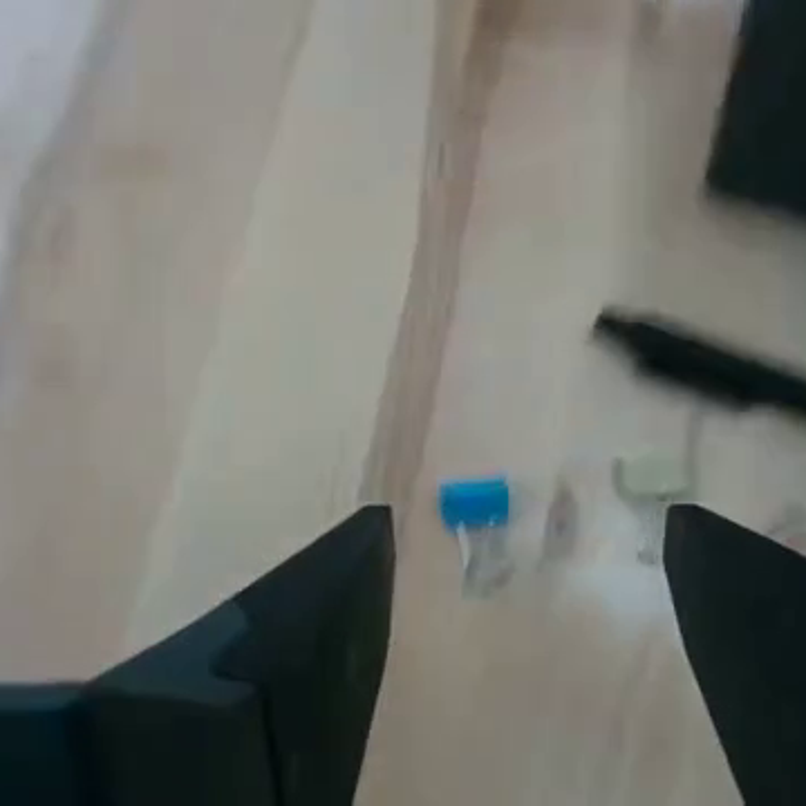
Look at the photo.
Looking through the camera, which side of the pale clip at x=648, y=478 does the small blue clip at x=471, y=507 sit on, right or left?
left

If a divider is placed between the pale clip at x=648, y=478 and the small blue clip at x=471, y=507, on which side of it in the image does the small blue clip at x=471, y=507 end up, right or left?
left

